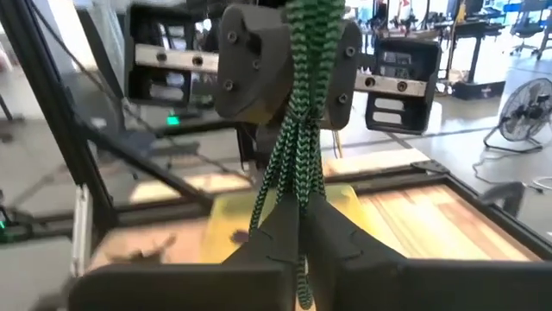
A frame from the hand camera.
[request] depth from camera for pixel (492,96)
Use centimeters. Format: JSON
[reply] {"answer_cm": 372.9}
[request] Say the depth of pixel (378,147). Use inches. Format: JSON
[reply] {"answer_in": 107.9}
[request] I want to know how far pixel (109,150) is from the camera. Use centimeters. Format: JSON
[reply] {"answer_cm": 50.3}
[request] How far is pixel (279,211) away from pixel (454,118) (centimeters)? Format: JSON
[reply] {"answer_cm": 378.3}
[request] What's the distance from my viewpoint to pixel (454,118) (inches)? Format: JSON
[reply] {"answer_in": 126.2}
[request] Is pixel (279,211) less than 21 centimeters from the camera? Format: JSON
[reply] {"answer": true}
